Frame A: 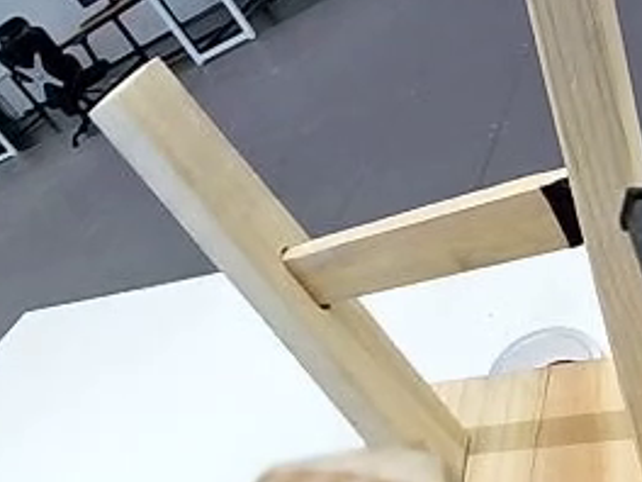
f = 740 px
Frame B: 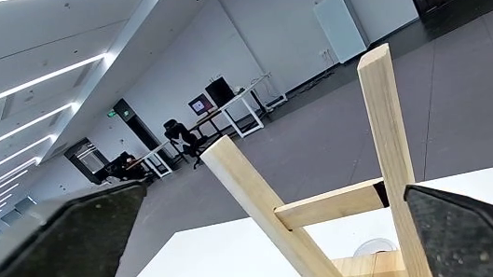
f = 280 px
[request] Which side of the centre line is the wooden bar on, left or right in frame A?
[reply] right
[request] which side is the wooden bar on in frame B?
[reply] right
